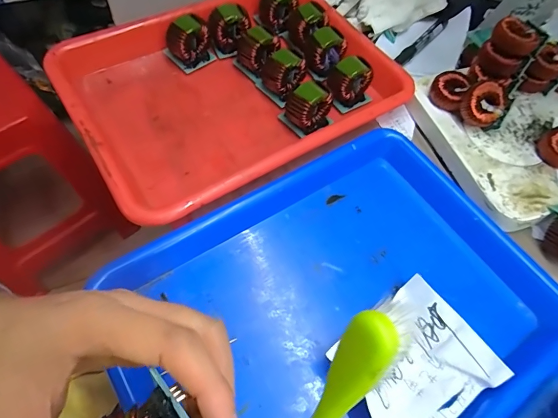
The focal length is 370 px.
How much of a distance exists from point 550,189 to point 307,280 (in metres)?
0.26

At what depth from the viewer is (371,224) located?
35.8 cm

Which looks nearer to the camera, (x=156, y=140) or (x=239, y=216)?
(x=239, y=216)

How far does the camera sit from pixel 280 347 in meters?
0.29

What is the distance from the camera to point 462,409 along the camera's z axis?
0.865 ft

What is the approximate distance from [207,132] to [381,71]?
8.48 inches

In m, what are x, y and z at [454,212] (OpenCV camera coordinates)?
(0.167, 0.003, 0.351)

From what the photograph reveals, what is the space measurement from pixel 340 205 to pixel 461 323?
14.5 centimetres

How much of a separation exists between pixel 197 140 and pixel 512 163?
0.33 metres

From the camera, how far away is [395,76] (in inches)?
16.67

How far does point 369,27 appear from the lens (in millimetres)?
479

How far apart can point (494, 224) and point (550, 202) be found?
0.07 m

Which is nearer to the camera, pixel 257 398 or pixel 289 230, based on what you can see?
pixel 257 398

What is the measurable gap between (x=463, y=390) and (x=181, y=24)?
0.44m

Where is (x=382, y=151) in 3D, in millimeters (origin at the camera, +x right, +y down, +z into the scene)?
(107, -59, 378)

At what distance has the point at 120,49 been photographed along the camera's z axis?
43.1 centimetres

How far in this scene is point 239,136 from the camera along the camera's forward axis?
40.4 centimetres

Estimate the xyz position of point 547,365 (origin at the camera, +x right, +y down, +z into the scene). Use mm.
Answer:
(204, 119, 281)

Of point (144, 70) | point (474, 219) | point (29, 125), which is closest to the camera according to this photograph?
point (474, 219)

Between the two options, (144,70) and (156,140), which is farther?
(144,70)

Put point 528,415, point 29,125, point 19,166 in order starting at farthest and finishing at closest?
point 19,166 → point 29,125 → point 528,415

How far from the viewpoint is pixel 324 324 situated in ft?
1.00

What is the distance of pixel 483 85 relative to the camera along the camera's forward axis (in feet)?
1.22
